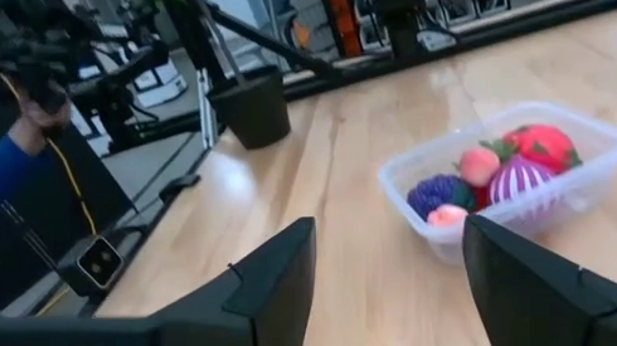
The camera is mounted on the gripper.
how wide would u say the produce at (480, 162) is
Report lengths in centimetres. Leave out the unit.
2.9

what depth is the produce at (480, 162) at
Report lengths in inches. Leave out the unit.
12.2

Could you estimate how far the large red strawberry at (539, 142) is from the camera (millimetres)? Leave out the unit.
325

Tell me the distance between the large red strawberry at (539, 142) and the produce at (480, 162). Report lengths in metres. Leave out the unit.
0.057

